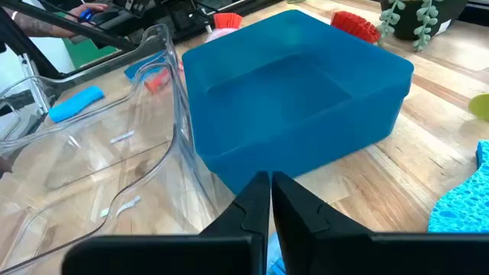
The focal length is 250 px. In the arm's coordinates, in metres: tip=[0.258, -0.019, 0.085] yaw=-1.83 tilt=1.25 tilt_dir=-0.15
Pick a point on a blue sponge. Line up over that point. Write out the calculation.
Blue sponge: pixel (461, 210)
Going straight down, the gripper lands at: (309, 269)
Offset right in the image ≈ 0.106 m
Offset up in the image ≈ 0.021 m
Image right, in the arm's axes = (cos(yaw), sin(yaw)) = (cos(-1.83), sin(-1.83)) = (-0.256, -0.967)
Image up, in the arm's axes = (-sin(yaw), cos(yaw)) = (0.967, -0.256)
Move = offset right * image right + offset up * image up = 0.106 * (-0.256, -0.967) + 0.021 * (0.967, -0.256) = (-0.007, -0.108) m
Target = tip + move = (0.258, -0.019) + (-0.007, -0.108) = (0.251, -0.127) m
Distance to move = sqrt((-0.007)^2 + (-0.108)^2) = 0.108 m
Already lined up (within 0.02 m)? 0.108 >= 0.02, so no
